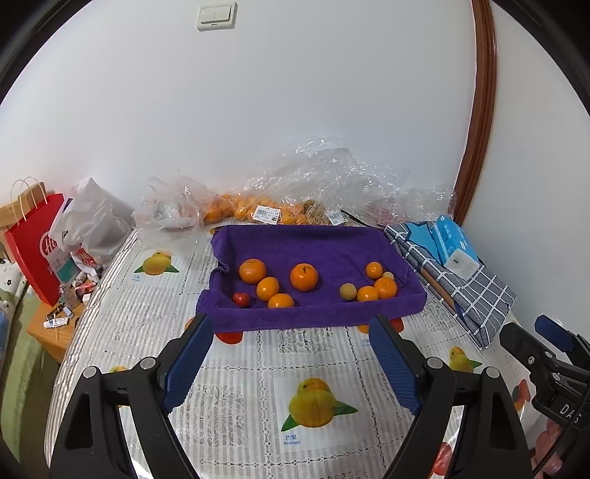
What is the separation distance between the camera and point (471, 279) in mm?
406

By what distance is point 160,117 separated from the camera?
41.1 cm

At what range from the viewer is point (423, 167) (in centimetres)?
56.9

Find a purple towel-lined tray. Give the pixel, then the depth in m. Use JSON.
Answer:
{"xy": [309, 313], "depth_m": 0.286}

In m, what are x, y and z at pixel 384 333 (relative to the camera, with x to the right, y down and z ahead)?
(0.043, 0.035, 0.093)

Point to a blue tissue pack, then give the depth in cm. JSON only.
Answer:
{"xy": [455, 246], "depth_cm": 37.8}

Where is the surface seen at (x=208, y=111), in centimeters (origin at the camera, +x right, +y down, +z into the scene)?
(-19.4, -34.0, 43.1)

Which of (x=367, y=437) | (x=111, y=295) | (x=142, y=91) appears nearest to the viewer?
(x=367, y=437)

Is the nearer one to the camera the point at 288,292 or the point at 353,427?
the point at 353,427

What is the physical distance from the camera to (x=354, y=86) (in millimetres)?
426

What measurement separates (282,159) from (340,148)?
153mm

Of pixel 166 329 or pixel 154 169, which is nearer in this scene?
pixel 166 329

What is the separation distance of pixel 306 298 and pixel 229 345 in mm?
136

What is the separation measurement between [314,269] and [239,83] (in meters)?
0.449

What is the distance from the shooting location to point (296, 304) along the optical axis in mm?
328

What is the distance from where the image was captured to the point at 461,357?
0.261 metres

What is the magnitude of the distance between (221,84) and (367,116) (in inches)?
14.46

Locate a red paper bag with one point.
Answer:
(36, 246)

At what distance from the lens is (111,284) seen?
30.8 centimetres

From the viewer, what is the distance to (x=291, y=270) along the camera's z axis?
0.350m

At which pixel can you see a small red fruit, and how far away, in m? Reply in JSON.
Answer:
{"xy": [241, 298], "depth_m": 0.301}

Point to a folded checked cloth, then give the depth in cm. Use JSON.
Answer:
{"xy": [461, 290], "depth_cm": 32.1}
